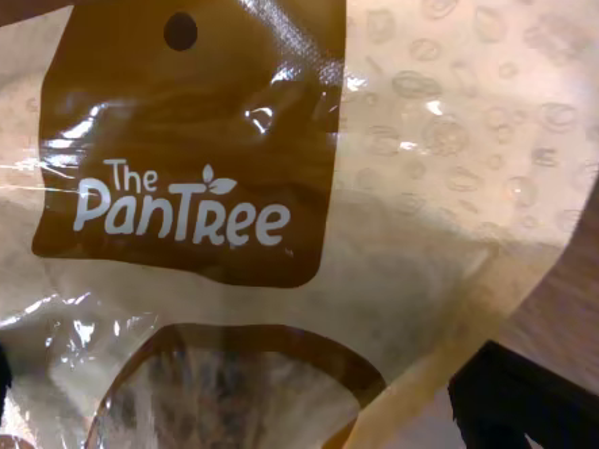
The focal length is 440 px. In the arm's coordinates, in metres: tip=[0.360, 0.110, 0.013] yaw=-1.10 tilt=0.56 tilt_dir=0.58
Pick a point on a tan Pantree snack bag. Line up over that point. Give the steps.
Tan Pantree snack bag: at (271, 162)
Going straight down, the gripper lands at: (242, 338)
Gap right in the image ≈ 0.007 m
Gap up in the image ≈ 0.047 m
Image right, in the arm's axes = (cos(yaw), sin(yaw)) = (cos(-1.10), sin(-1.10)) = (0.454, -0.891)
Image up, in the arm's axes = (-sin(yaw), cos(yaw)) = (0.891, 0.454)
Move = gap right · image right + gap up · image up = 0.007 · (0.454, -0.891) + 0.047 · (0.891, 0.454) = (0.045, 0.015) m
Target = tip + move = (0.360, 0.110) + (0.045, 0.015) = (0.405, 0.125) m
Length of the move = √(0.045² + 0.015²) = 0.047 m
Lined up to begin with (within 0.02 m)? 0.047 ≥ 0.02, so no
